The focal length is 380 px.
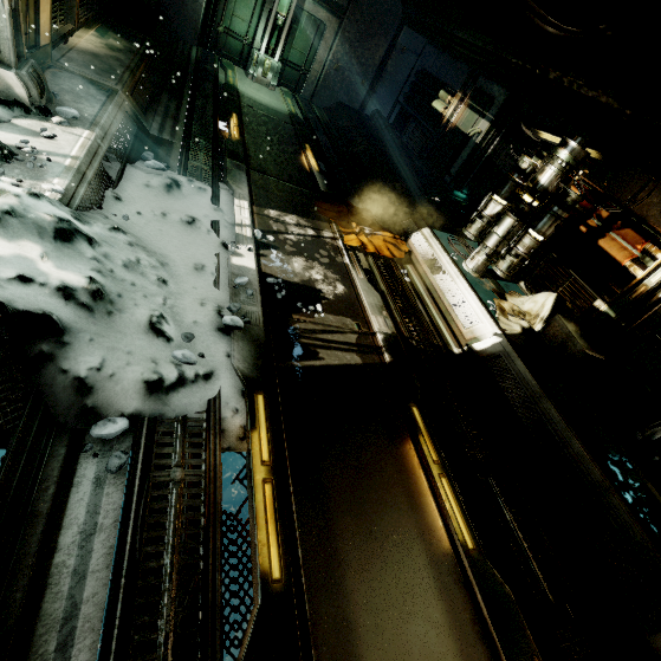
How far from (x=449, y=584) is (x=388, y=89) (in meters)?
13.9

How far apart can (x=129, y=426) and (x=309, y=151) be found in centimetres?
755

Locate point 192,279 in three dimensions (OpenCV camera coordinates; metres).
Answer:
(-1.42, -0.53, 3.93)

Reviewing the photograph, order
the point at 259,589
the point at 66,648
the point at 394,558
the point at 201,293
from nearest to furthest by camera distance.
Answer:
the point at 66,648, the point at 259,589, the point at 394,558, the point at 201,293

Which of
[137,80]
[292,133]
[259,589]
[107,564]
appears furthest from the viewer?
[292,133]

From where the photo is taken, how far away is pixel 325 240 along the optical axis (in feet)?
19.6

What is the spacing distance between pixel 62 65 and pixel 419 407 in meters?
6.43

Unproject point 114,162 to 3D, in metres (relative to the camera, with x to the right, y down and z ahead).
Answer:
(-2.65, -2.07, 4.65)

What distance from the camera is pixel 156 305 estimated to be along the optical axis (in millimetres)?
3297

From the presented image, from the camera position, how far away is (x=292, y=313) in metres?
4.35

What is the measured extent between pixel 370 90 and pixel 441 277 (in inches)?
367

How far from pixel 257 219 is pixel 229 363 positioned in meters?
2.78

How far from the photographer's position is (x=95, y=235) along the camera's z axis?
129 inches

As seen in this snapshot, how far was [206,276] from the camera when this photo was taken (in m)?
4.08

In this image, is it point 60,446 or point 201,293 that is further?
point 201,293

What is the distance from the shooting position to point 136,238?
12.6 ft

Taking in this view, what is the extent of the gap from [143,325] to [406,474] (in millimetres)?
2594

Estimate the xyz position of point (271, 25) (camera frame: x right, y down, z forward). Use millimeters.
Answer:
(-1634, -8499, 10214)

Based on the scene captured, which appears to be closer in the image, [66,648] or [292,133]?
[66,648]

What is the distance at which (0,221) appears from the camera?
2.65m

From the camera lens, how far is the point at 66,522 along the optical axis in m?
2.23

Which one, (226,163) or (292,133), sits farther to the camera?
(292,133)

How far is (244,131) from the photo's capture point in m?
7.68
